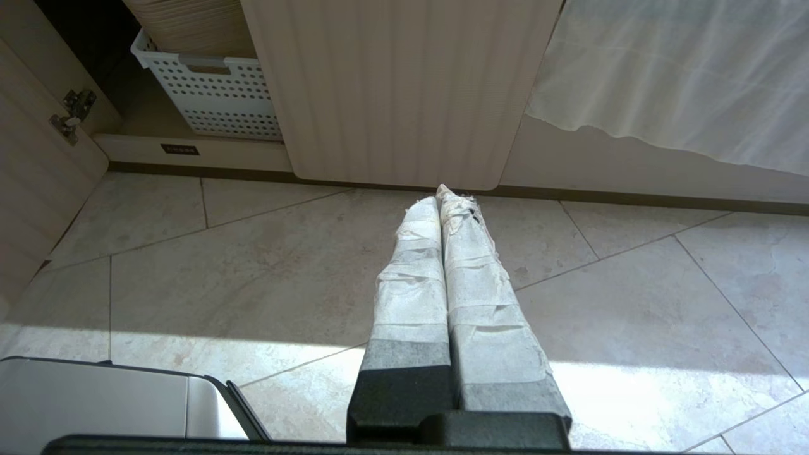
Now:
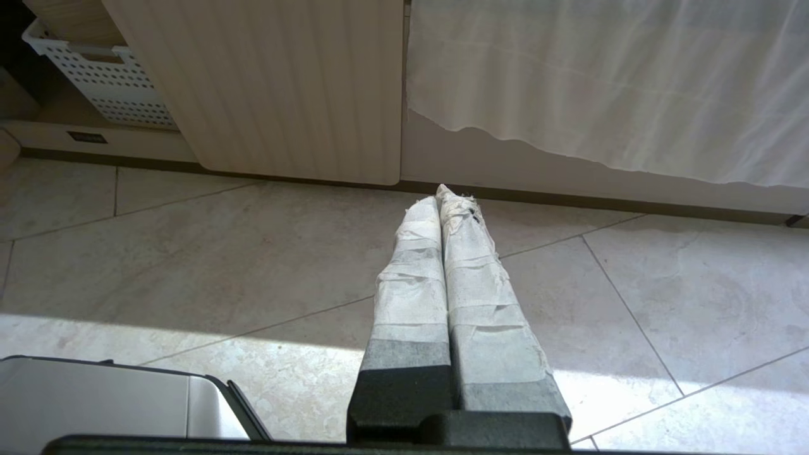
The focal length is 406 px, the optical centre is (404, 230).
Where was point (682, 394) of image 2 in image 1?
[802, 390]
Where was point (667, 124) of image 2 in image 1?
[786, 124]
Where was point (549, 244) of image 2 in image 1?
[645, 244]
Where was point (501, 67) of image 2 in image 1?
[634, 73]
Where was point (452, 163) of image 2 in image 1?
[552, 167]
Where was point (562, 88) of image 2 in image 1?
[690, 92]
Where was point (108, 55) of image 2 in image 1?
[216, 66]
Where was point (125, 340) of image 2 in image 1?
[241, 355]
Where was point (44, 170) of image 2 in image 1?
[128, 183]
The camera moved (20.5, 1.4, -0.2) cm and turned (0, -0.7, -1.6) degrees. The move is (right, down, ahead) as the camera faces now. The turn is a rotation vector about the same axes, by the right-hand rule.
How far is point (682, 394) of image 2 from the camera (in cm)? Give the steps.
Match in image 1: (802, 390)
Lens distortion: too large to triangulate
Depth ≈ 65.1 cm
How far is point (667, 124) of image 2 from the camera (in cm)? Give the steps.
Match in image 1: (786, 124)
Lens distortion: too large to triangulate
Depth ≈ 61.9 cm
